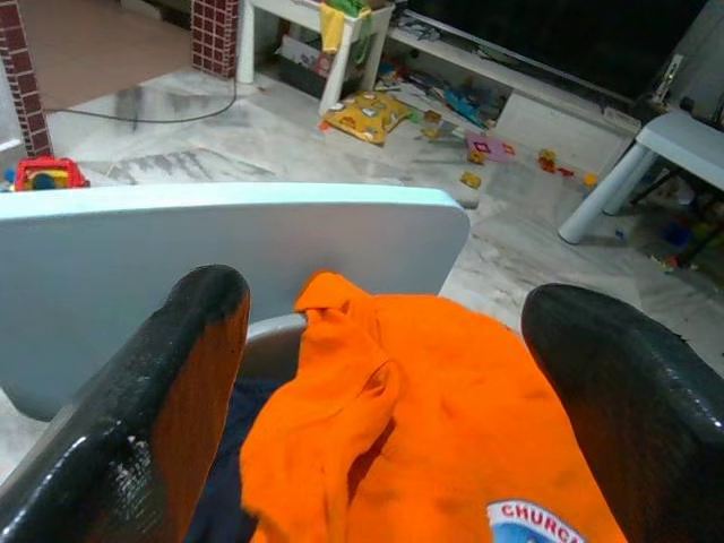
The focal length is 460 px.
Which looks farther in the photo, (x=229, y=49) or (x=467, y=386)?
(x=229, y=49)

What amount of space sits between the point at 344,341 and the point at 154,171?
1217mm

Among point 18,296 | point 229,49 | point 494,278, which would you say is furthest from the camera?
point 229,49

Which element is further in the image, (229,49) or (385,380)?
(229,49)

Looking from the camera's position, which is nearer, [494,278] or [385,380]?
[385,380]

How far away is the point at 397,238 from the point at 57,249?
0.236 meters

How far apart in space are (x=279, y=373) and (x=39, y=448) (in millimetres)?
267

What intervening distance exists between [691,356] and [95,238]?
294 mm

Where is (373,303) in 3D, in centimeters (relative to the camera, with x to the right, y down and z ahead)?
(0.6, 2.3, 33.0)

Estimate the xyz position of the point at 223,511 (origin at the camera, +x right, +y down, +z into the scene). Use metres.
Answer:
(-0.064, 0.108, 0.203)

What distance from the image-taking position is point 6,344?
293mm

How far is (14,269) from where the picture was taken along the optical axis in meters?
0.263

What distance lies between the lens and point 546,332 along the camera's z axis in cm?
9.3

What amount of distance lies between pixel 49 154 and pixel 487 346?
4.225 ft

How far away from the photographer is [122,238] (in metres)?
0.277

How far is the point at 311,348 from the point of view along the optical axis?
297 millimetres

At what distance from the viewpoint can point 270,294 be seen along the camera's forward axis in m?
0.360

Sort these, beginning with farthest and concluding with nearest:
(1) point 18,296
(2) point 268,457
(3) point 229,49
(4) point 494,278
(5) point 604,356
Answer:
(3) point 229,49 > (4) point 494,278 > (1) point 18,296 > (2) point 268,457 > (5) point 604,356

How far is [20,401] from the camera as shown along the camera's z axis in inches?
12.83

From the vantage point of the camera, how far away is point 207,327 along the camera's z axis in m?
0.075

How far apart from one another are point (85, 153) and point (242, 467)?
134.5 centimetres

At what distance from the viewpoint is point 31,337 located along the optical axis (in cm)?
29.7

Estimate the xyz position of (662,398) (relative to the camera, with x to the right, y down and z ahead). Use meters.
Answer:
(0.041, 0.017, 0.062)
